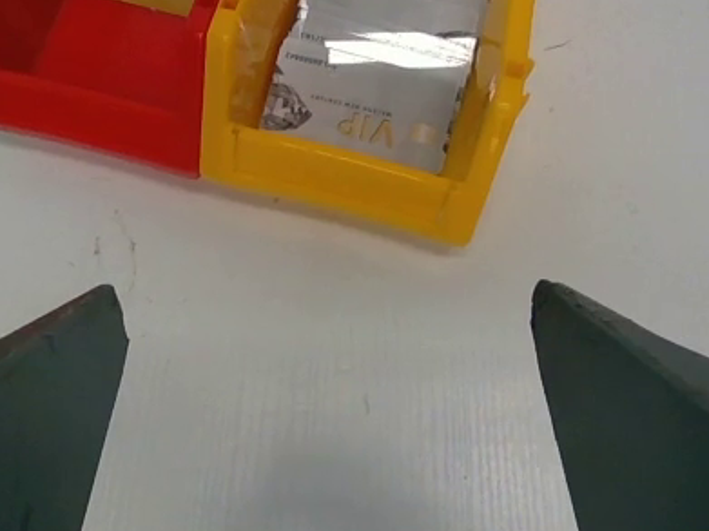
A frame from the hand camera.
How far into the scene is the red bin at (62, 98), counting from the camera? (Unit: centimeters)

It's 29.7cm away.

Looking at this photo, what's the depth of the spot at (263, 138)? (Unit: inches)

The camera is 11.3in from the spot at (263, 138).

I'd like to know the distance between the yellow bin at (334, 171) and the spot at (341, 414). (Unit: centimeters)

Close to 10.3cm.

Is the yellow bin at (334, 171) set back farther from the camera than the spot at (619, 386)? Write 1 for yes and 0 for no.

1

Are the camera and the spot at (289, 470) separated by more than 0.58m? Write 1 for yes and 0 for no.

0

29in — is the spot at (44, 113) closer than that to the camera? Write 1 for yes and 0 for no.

1

